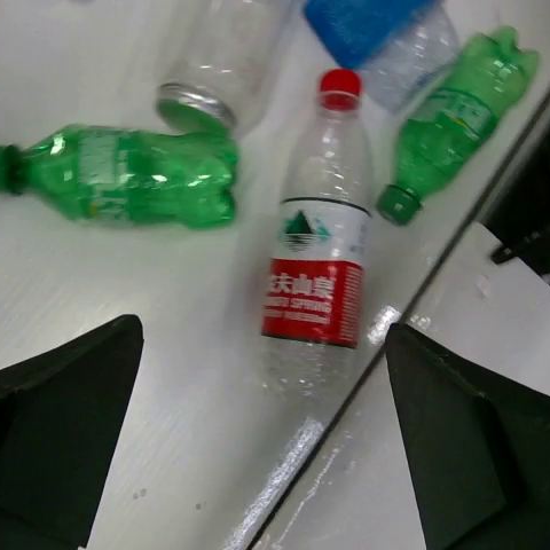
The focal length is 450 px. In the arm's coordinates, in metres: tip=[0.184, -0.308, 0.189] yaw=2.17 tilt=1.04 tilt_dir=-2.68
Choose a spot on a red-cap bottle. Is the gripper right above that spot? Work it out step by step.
Red-cap bottle: pixel (317, 257)
Going straight down, the gripper lands at: (218, 335)
Gap right in the image: about 0.055 m
Gap up in the image: about 0.047 m
Image right, in the arm's axes = (cos(yaw), sin(yaw)) = (cos(2.17), sin(2.17)) = (-0.564, 0.826)
Image up, in the arm's axes = (-sin(yaw), cos(yaw)) = (-0.826, -0.564)
Move = gap right * image right + gap up * image up = 0.055 * (-0.564, 0.826) + 0.047 * (-0.826, -0.564) = (-0.070, 0.019) m
New position = tip + move = (0.184, -0.308) + (-0.070, 0.019) = (0.114, -0.289) m
Length of the move = sqrt((-0.070)^2 + 0.019^2) = 0.073 m
Lined up (within 0.02 m)? 0.073 >= 0.02, so no
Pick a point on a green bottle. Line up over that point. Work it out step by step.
Green bottle: pixel (112, 174)
Going straight down, the gripper lands at: (218, 335)
Gap right in the image: about -0.067 m
Gap up in the image: about 0.090 m
Image right, in the arm's axes = (cos(yaw), sin(yaw)) = (cos(2.17), sin(2.17)) = (-0.564, 0.826)
Image up, in the arm's axes = (-sin(yaw), cos(yaw)) = (-0.826, -0.564)
Move = gap right * image right + gap up * image up = -0.067 * (-0.564, 0.826) + 0.090 * (-0.826, -0.564) = (-0.037, -0.106) m
New position = tip + move = (0.184, -0.308) + (-0.037, -0.106) = (0.147, -0.414) m
Length of the move = sqrt((-0.037)^2 + (-0.106)^2) = 0.112 m
Already lined up (within 0.02 m)? 0.112 >= 0.02, so no
